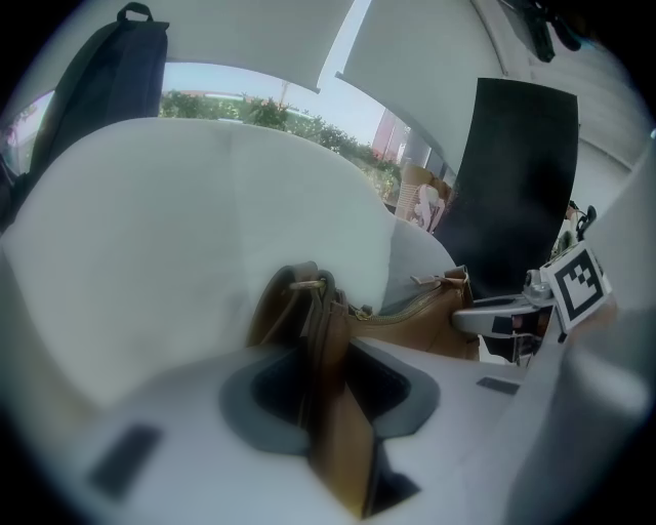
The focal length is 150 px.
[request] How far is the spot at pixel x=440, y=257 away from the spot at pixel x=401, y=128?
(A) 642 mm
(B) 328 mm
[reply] (A) 642 mm
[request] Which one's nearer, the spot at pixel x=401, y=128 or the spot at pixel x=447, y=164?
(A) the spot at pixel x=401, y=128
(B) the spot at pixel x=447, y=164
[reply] (A) the spot at pixel x=401, y=128
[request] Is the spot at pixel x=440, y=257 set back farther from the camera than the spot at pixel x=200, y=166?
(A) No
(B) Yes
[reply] (B) Yes
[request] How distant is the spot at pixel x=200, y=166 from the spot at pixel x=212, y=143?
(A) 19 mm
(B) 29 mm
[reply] (B) 29 mm
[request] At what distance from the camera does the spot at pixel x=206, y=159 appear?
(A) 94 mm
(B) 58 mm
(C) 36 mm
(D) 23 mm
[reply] (A) 94 mm
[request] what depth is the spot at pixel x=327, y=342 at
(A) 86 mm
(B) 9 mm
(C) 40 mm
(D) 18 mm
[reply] (A) 86 mm
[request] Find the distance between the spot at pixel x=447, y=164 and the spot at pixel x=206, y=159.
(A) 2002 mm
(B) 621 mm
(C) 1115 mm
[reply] (C) 1115 mm
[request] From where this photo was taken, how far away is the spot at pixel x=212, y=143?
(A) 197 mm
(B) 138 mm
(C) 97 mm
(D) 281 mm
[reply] (C) 97 mm
